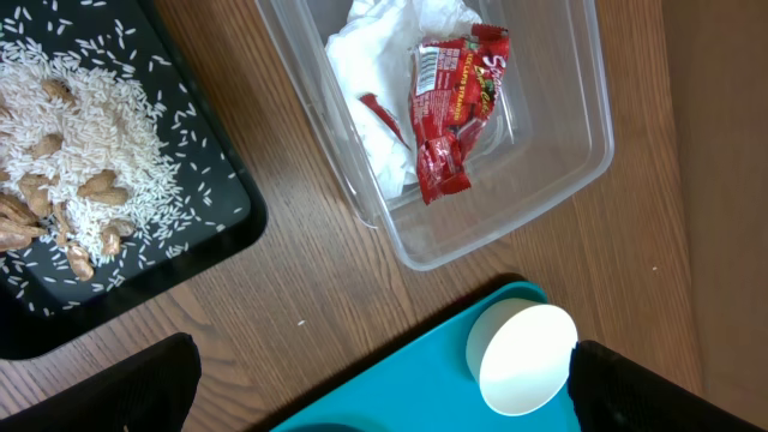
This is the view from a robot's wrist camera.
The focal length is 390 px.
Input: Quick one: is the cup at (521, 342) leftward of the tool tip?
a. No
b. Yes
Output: a
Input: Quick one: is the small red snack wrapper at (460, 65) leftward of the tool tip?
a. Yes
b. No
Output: b
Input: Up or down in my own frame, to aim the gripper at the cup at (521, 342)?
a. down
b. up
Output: a
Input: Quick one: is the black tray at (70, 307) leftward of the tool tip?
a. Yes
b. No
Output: a
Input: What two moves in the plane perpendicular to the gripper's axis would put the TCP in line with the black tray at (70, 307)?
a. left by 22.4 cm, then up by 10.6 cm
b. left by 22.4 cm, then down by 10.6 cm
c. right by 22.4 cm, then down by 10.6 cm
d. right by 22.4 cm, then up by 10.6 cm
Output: b
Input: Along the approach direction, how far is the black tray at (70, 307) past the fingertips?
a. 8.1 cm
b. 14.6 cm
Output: b
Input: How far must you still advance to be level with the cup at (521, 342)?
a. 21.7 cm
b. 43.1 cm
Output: a
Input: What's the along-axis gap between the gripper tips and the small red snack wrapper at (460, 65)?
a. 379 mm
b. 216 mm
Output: b
